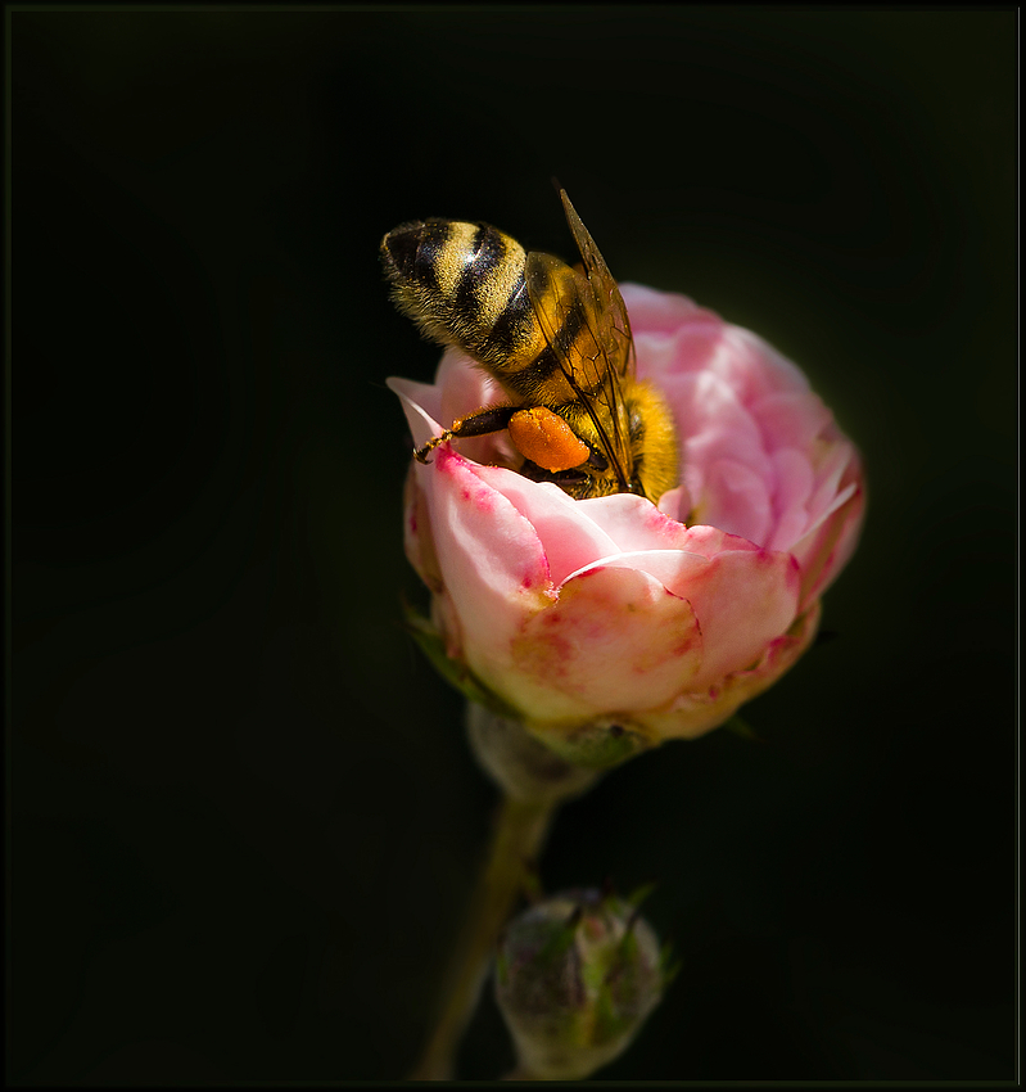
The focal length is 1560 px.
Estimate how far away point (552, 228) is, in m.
0.071
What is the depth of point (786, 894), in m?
0.068
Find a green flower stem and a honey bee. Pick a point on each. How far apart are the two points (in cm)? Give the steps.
Green flower stem: pixel (484, 928), depth ≈ 5.8 cm
Honey bee: pixel (538, 352), depth ≈ 4.8 cm
Gap across the image ≈ 2.0 cm
Depth gap = 5.8 − 4.8 = 1.0 cm
Distance = √(gap across the image² + depth gap²) = √(2.0² + 1.0²) = 2.2 cm
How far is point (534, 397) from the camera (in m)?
0.049
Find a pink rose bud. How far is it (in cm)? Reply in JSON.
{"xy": [636, 558], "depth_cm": 4.5}
